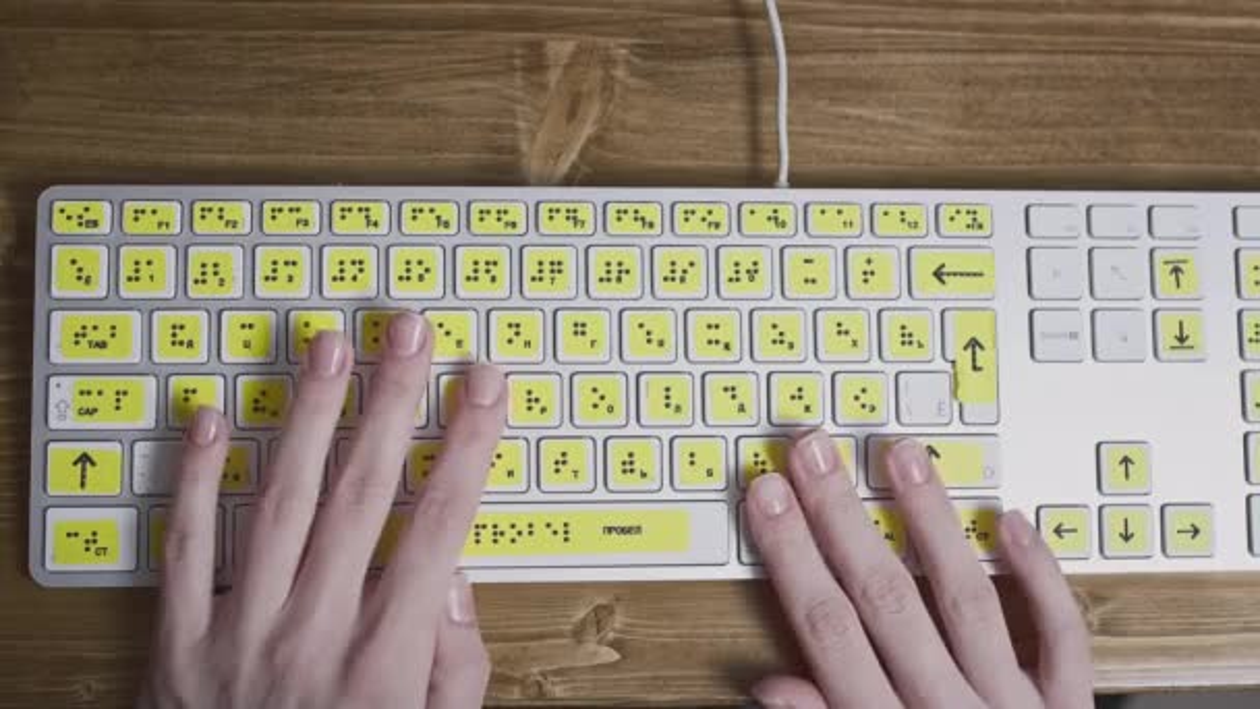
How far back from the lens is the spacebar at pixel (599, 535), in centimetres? 50.6 cm
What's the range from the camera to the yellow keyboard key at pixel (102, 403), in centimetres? 50.1 cm
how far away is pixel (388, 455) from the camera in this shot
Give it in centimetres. 49.7 cm
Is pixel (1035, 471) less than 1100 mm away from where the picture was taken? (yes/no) Yes
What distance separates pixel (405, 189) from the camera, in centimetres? 51.1 cm
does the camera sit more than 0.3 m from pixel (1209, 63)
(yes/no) Yes
